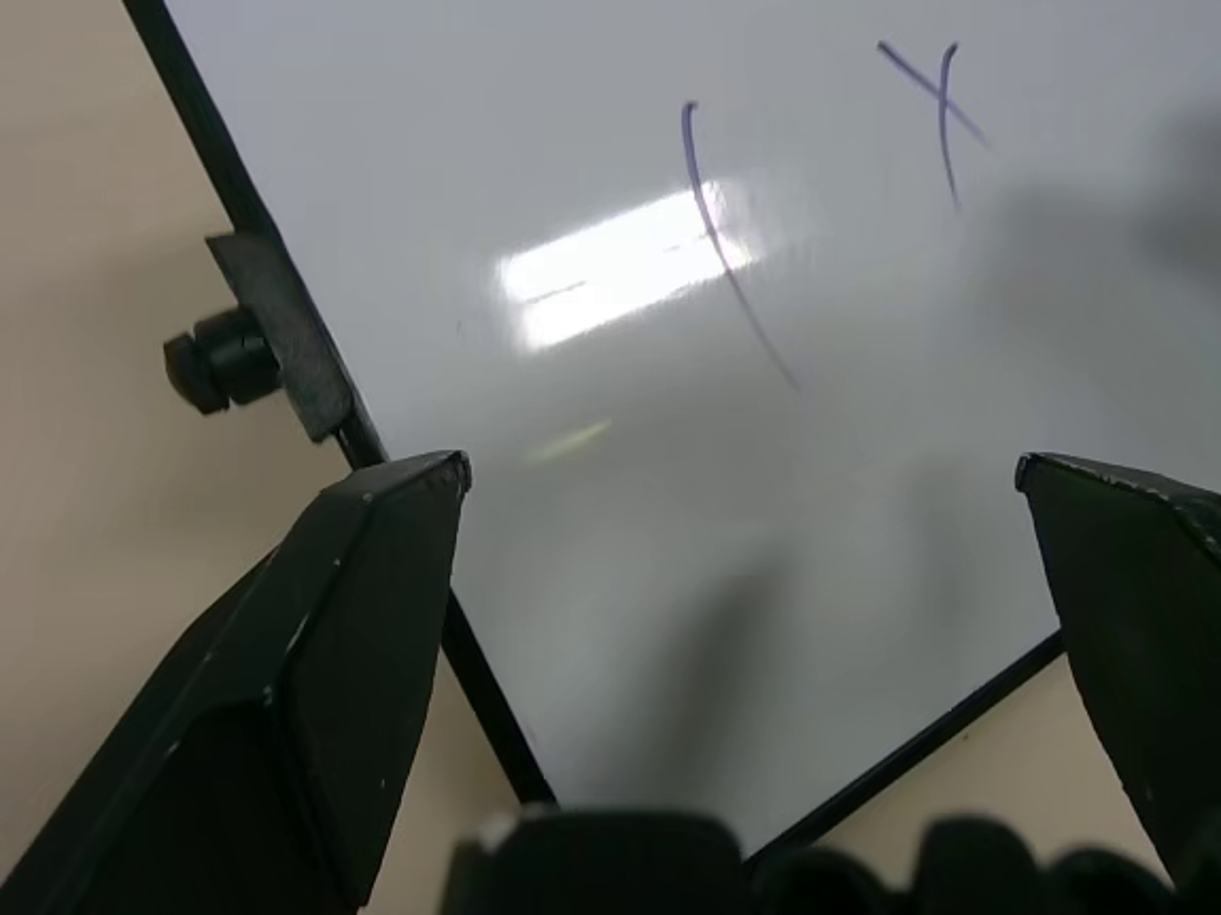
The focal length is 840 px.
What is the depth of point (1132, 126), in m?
0.187
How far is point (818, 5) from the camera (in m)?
0.168
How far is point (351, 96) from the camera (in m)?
0.135
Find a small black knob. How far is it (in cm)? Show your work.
Location: (224, 364)
Edges: (199, 324), (239, 404)
Apparent size = √((239 − 199)² + (404 − 324)²) = 89 px
True size ≈ 1.0 cm
Distance from the camera = focal length × true size ÷ apparent size = 840 × 1.0 ÷ 89 = 9.4 cm
